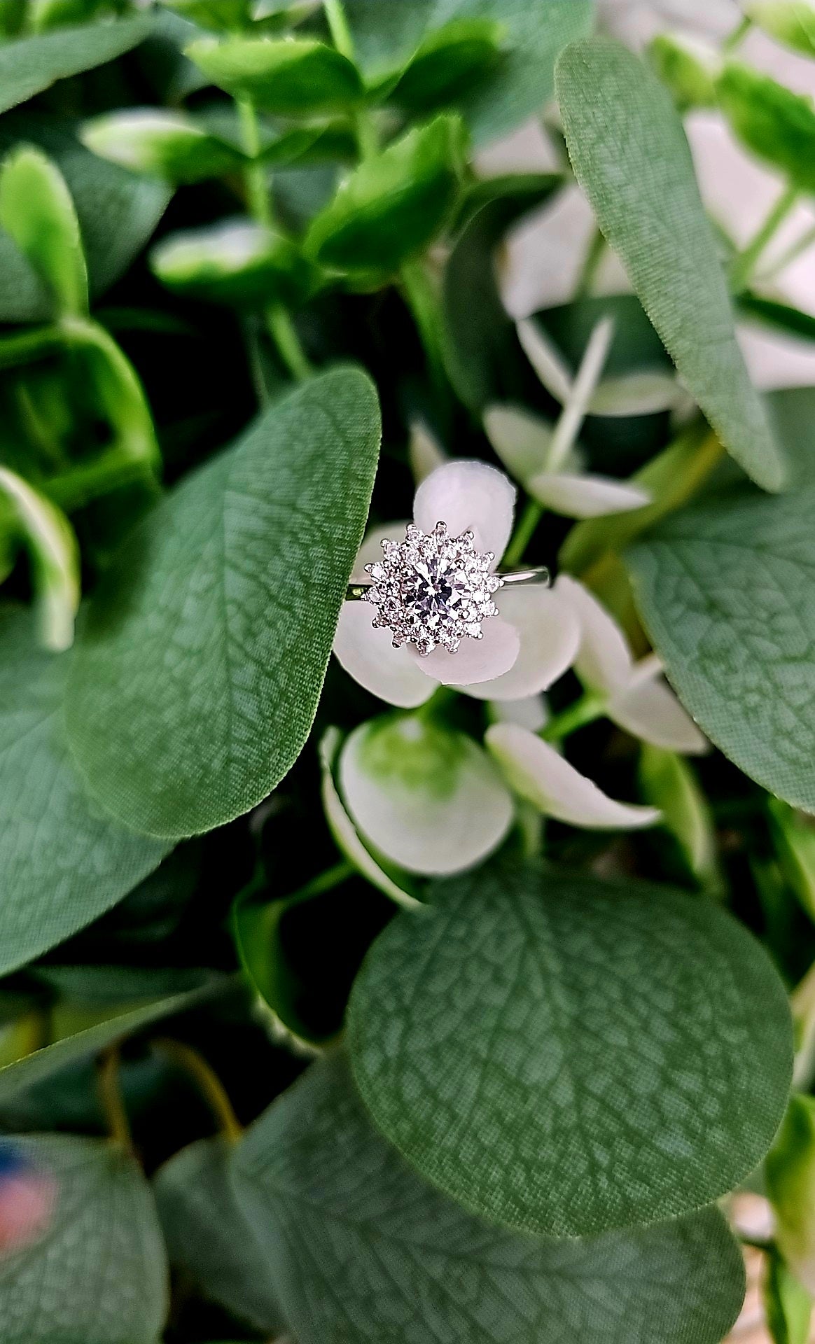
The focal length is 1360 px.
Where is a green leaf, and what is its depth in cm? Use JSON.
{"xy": [225, 619], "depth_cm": 12.0}
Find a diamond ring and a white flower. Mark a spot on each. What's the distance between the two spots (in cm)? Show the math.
Diamond ring: at (436, 588), depth ≈ 11.9 cm
White flower: at (506, 635), depth ≈ 12.2 cm
Difference across the image ≈ 0.8 cm
Depth difference = 12.2 − 11.9 = 0.3 cm
Total distance = √(difference across the image² + depth difference²) = √(0.8² + 0.3²) = 0.9 cm
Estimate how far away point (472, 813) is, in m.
0.14
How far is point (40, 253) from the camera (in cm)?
13.9
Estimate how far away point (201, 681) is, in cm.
11.9
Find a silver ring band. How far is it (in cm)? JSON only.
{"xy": [507, 581], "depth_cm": 13.1}
